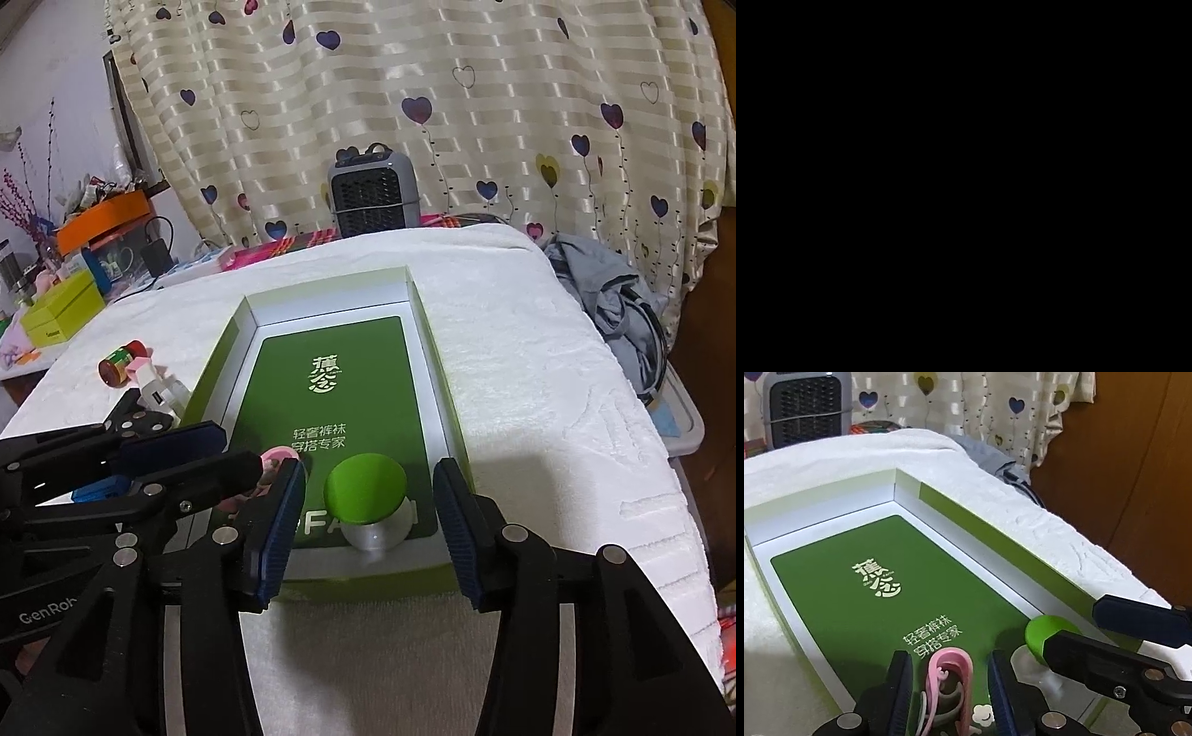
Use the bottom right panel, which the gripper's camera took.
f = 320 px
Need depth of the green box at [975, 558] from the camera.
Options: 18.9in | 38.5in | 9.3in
9.3in

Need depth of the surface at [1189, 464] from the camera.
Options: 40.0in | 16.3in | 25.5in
25.5in

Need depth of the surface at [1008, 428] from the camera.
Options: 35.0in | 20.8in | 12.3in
35.0in

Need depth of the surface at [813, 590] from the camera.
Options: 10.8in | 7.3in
7.3in

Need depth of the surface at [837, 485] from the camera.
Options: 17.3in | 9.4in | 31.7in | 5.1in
9.4in

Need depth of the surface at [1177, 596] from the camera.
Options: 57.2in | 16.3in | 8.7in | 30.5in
30.5in

